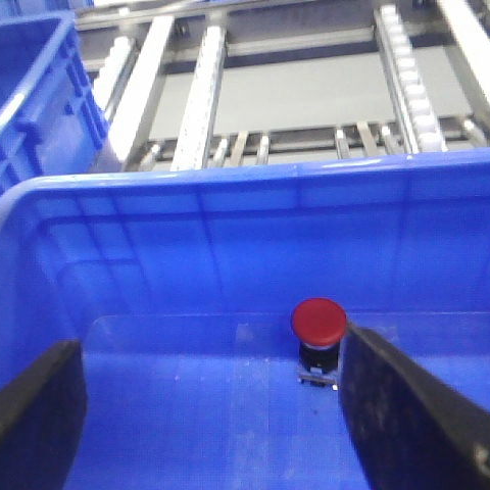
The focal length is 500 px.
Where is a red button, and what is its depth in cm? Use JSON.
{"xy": [317, 319], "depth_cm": 35.2}
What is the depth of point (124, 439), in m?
0.394
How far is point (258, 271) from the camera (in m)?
0.406
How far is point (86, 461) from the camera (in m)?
0.385
